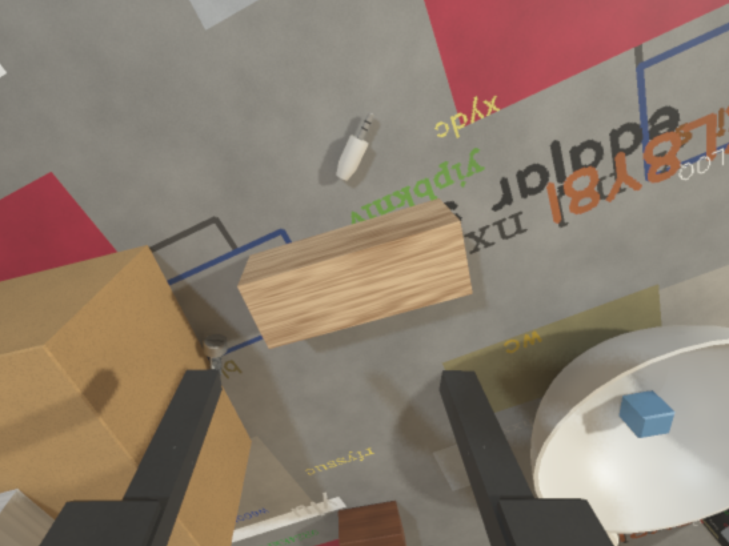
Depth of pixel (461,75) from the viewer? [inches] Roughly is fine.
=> Approx. 7 in
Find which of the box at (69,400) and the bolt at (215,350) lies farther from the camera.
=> The bolt
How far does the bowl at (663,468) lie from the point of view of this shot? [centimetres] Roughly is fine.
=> Approx. 31 cm
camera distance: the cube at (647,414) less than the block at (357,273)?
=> No
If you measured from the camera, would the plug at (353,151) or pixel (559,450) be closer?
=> The plug at (353,151)
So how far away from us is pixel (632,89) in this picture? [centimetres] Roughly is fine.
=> Approx. 20 cm
